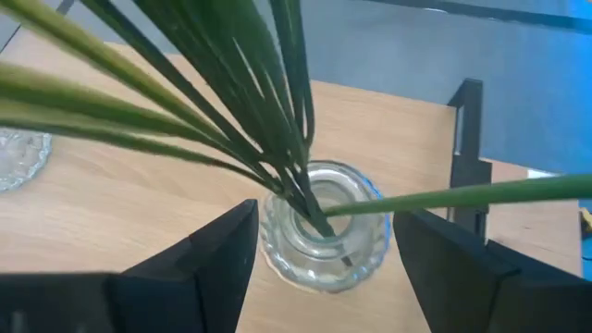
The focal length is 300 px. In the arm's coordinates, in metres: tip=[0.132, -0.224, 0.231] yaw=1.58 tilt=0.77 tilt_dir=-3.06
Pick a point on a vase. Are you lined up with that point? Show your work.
Vase: pixel (25, 146)
Going straight down, the gripper lands at: (320, 249)
Offset right in the picture ≈ -0.224 m
Offset up in the picture ≈ 0.076 m
Picture right, in the arm's axes = (cos(yaw), sin(yaw)) = (cos(1.58), sin(1.58)) = (-0.009, 1.000)
Picture up, in the arm's axes = (-sin(yaw), cos(yaw)) = (-1.000, -0.009)
Move = offset right × picture right + offset up × picture up = -0.224 × (-0.009, 1.000) + 0.076 × (-1.000, -0.009) = (-0.074, -0.225) m
New position = tip + move = (0.132, -0.224) + (-0.074, -0.225) = (0.058, -0.449) m
Distance to move = √((-0.074)² + (-0.225)²) = 0.237 m
Lined up (within 0.02 m)? 0.237 ≥ 0.02, so no
